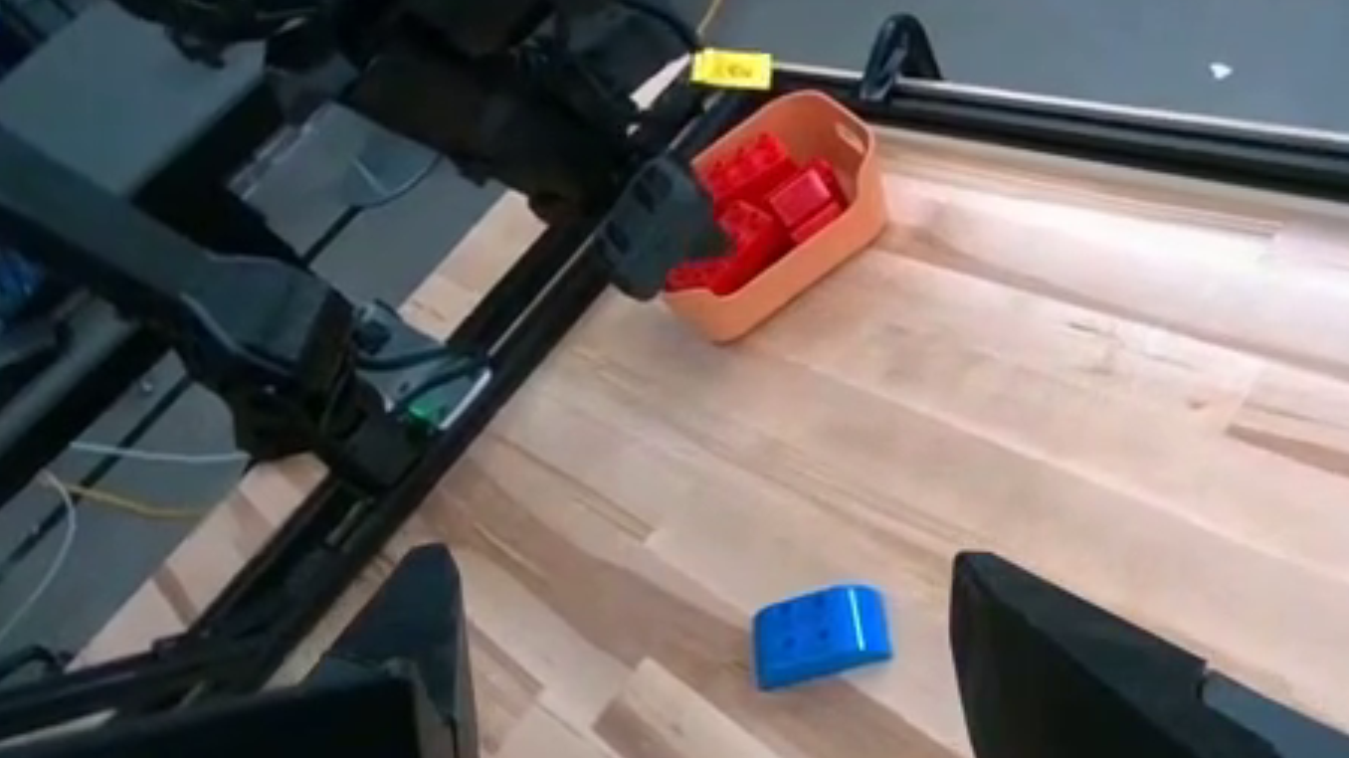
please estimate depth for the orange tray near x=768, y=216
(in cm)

55.8 cm

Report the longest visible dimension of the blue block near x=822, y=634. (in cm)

6.1 cm

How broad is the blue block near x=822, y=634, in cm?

3.8 cm

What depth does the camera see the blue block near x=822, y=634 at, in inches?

16.7 in

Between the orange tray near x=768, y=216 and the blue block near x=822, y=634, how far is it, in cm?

25.1 cm

